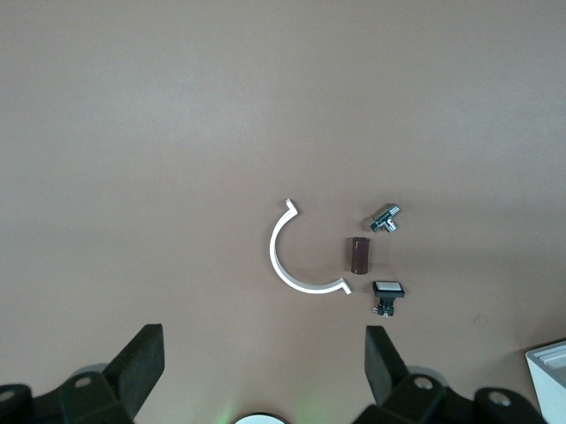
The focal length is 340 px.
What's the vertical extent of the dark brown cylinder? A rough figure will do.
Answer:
25 mm.
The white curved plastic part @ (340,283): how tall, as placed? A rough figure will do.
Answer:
22 mm.
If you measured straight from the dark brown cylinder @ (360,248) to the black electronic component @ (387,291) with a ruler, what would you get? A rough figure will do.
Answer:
91 mm.
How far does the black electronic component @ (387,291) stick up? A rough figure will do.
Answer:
32 mm.
